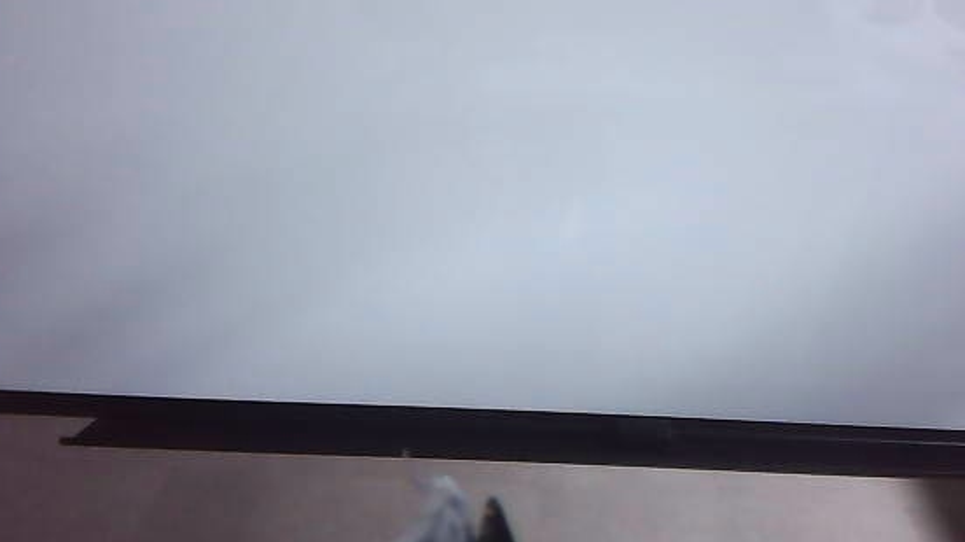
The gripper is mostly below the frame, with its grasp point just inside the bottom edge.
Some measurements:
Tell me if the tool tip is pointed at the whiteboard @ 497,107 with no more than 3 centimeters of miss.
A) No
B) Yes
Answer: A)
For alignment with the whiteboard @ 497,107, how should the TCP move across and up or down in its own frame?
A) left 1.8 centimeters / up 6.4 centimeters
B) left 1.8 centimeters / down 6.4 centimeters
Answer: B)
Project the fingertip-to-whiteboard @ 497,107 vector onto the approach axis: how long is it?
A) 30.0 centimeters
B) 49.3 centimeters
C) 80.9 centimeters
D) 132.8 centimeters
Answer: A)
